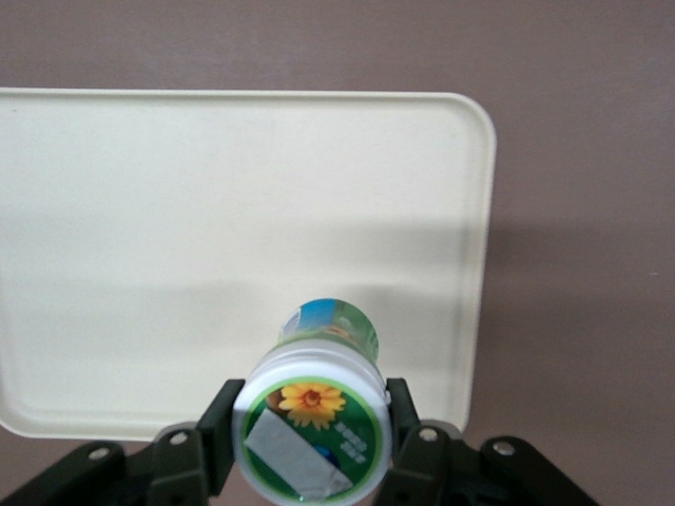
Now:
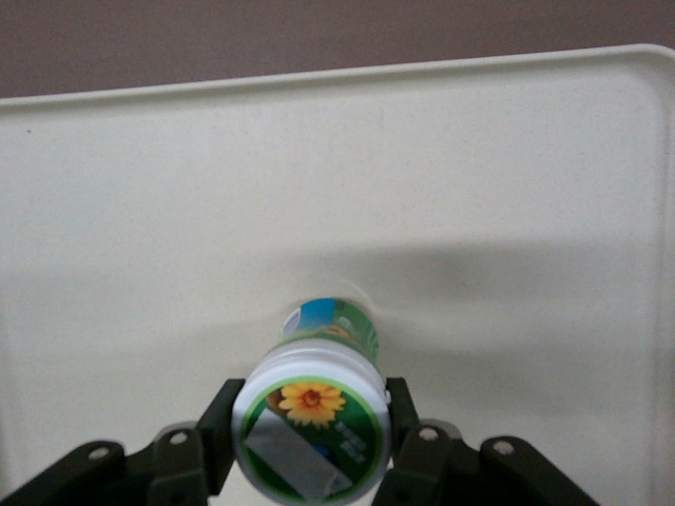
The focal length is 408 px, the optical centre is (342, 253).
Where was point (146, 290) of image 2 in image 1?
[97, 232]
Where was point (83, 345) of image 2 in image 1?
[51, 268]
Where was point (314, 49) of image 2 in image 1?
[223, 68]
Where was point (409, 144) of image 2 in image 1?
[287, 144]
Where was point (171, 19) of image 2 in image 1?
[119, 35]
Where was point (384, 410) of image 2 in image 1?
moved
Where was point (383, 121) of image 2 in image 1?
[269, 125]
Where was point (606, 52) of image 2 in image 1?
[425, 91]
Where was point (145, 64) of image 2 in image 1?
[99, 67]
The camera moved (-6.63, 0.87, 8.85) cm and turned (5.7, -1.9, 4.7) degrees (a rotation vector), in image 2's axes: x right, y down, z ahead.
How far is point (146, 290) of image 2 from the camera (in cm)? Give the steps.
Same point in image 1: (97, 232)
Lens distortion: small
With the camera's turn undone = (97, 232) rotated by (-5.7, 1.9, -4.7) degrees = (115, 292)
Parallax in x = 115 - 146 = -31 px
Pixels from centre = 115 - 342 = -227 px
Depth = (focal length · move right - pixels from centre · move ahead) / parallax = (408 · (-6.63) - (-227) · 8.85) / (-31) = (-2705.04 - (-2008.95)) / (-31) = -696.09 / (-31) = 22.5 cm
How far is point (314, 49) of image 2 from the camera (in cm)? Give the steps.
Same point in image 1: (223, 68)
Lens distortion: small
With the camera's turn undone = (223, 68) rotated by (-5.7, 1.9, -4.7) degrees = (229, 126)
Parallax in x = 229 - 314 = -85 px
Pixels from centre = 229 - 342 = -113 px
Depth = (focal length · move right - pixels from centre · move ahead) / parallax = (408 · (-6.63) - (-113) · 8.85) / (-85) = (-2705.04 - (-1000.05)) / (-85) = -1704.99 / (-85) = 20.1 cm
